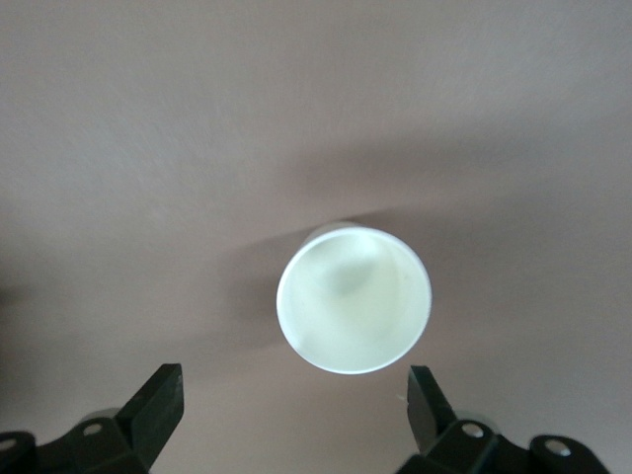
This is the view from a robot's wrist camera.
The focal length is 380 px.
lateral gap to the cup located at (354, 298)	3.5 cm to the right
